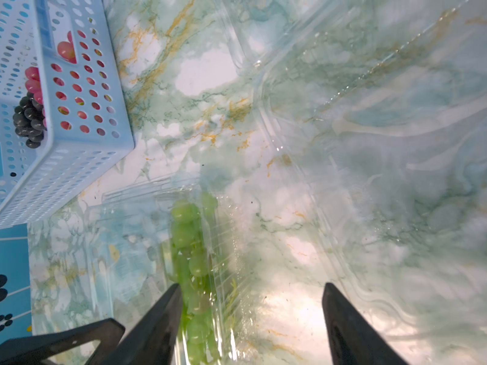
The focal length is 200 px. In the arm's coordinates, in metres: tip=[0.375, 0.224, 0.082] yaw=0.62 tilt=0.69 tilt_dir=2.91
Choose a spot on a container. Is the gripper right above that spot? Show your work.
Container: at (25, 181)
Going straight down, the gripper lands at: (291, 253)
Offset right in the picture ≈ -0.278 m
Offset up in the picture ≈ 0.051 m
Picture right, in the arm's axes = (cos(yaw), sin(yaw)) = (cos(0.62), sin(0.62)) = (0.814, 0.581)
Picture up, in the arm's axes = (-sin(yaw), cos(yaw)) = (-0.581, 0.814)
Move = offset right × picture right + offset up × picture up = -0.278 × (0.814, 0.581) + 0.051 × (-0.581, 0.814) = (-0.256, -0.120) m
New position = tip + move = (0.375, 0.224) + (-0.256, -0.120) = (0.119, 0.104) m
Distance to move = √((-0.256)² + (-0.120)²) = 0.283 m
Lined up (within 0.02 m)? 0.283 ≥ 0.02, so no
